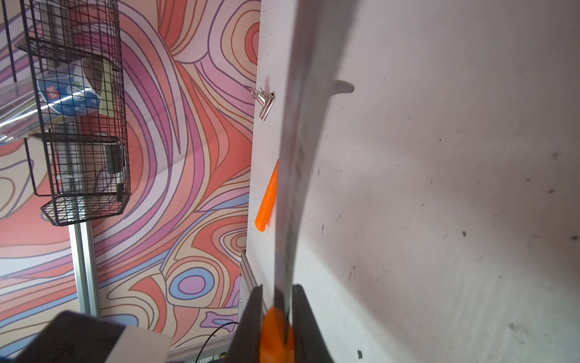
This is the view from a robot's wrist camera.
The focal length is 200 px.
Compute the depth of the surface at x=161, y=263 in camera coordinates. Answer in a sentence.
The surface at x=161, y=263 sits about 53.8 cm away.
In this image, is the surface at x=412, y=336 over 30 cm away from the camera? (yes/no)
no
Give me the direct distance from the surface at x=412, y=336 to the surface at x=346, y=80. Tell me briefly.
About 21.0 cm, straight-line.
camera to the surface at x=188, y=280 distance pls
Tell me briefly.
Approximately 57.6 cm.
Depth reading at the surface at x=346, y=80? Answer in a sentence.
It's about 20.6 cm away.
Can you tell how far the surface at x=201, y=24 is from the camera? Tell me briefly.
45.5 cm from the camera.
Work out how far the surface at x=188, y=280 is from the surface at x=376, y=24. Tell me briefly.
approx 65.7 cm
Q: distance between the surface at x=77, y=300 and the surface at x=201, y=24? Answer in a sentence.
The distance is about 66.3 cm.
